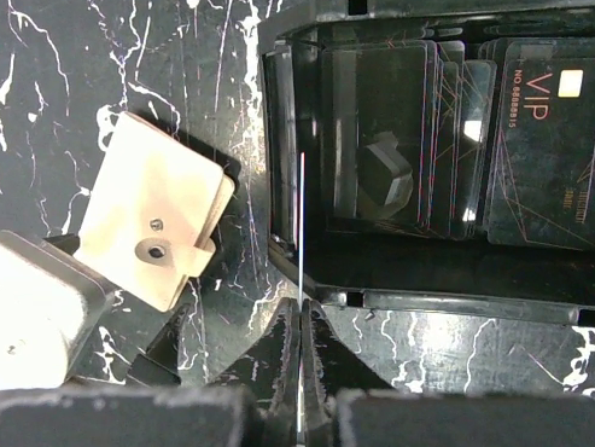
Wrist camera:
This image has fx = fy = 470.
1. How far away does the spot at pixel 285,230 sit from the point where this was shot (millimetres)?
Its depth is about 240 mm.
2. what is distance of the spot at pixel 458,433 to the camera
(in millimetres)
It's about 32 mm away.
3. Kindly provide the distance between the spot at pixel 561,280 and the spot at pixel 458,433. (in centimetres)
Just about 18.9 cm.
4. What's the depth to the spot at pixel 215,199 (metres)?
Roughly 0.278 m from the viewpoint.
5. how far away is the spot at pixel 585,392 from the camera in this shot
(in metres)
0.256 m from the camera.
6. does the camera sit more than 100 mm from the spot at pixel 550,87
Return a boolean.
True
